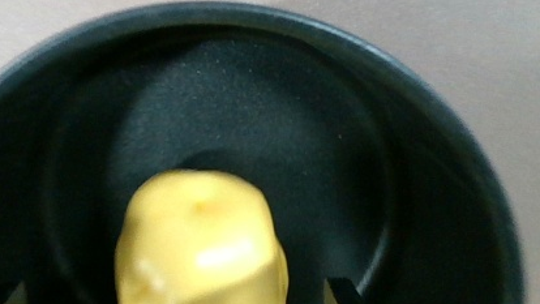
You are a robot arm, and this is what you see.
What's the vertical misalignment between the gripper heading and the yellow lumpy potato, seen in the wrist cam?
Answer: down: 0.8 centimeters
What left-right shift would put the TCP in line with the yellow lumpy potato?
Answer: right: 0.8 centimeters
Compute the depth of the yellow lumpy potato in camera coordinates.
Answer: 17.0 centimeters
